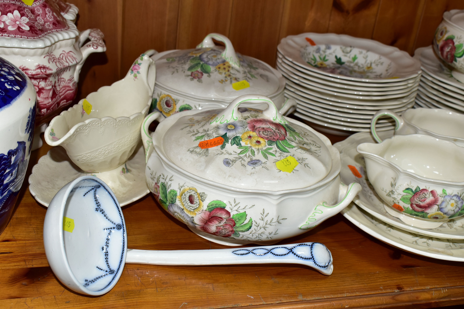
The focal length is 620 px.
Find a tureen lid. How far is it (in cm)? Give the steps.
Pixel: (245, 147)
Endpoints: (155, 135), (330, 158)
Size in pixels = √((330 - 155)² + (158 - 135)²) = 177 px
Physical size ≈ 20.3 cm
Depth = focal length · physical size / size in pixels = 620 · 20.3 / 177 = 71.1 cm
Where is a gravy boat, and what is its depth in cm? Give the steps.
Pixel: (106, 120)
Endpoints: (70, 158), (155, 69)
Size in pixels = √((155 - 70)² + (158 - 69)²) = 123 px
Physical size ≈ 15.6 cm
Depth = focal length · physical size / size in pixels = 620 · 15.6 / 123 = 78.6 cm
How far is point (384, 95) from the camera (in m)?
0.93
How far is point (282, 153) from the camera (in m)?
0.71
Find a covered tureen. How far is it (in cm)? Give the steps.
Pixel: (243, 172)
Endpoints: (147, 154), (357, 192)
Size in pixels = √((357 - 147)² + (192 - 154)²) = 213 px
Physical size ≈ 24.1 cm
Depth = focal length · physical size / size in pixels = 620 · 24.1 / 213 = 70.2 cm
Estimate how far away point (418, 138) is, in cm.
84.2
